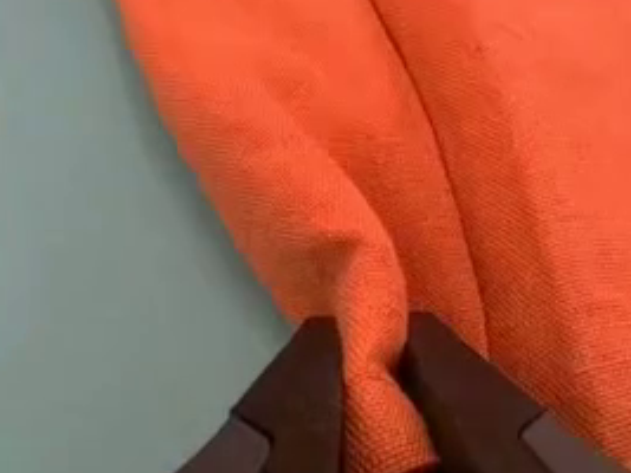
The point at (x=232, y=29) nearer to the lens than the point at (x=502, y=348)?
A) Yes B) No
B
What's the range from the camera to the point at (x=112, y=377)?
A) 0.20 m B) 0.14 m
B
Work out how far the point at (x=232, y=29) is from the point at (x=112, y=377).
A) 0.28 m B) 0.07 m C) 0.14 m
B
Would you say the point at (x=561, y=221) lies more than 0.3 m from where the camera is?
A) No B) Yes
A
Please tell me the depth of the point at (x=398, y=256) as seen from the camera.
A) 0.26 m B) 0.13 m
B
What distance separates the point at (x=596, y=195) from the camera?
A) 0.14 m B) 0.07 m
A
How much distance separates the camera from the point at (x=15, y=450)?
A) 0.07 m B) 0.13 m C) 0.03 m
B
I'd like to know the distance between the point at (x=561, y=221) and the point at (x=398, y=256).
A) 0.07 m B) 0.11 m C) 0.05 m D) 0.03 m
D
